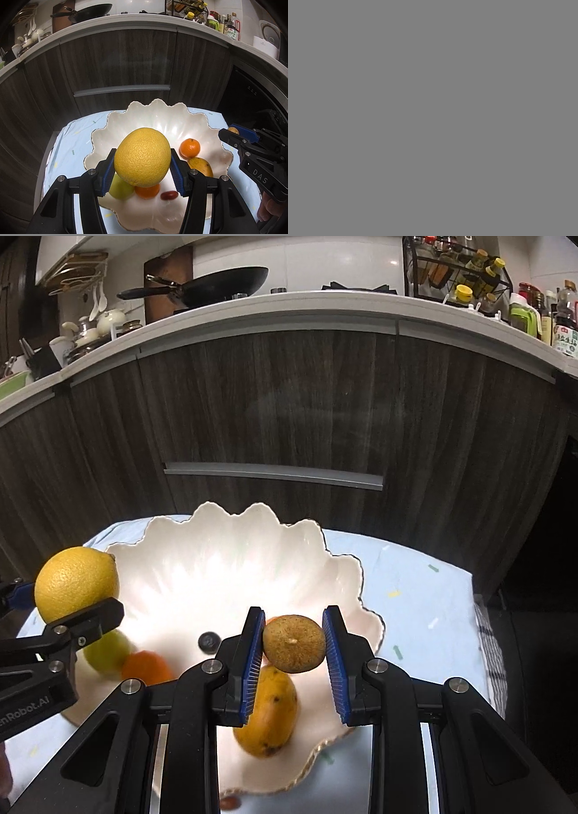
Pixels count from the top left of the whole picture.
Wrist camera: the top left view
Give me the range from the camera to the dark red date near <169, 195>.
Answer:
163 millimetres
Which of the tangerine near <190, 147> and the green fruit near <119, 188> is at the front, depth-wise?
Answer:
the green fruit
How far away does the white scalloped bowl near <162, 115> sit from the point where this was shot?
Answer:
278 millimetres
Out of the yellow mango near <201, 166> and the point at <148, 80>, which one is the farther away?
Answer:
the point at <148, 80>
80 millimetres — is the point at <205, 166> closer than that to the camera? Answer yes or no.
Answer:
no
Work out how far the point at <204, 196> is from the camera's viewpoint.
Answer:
48 millimetres
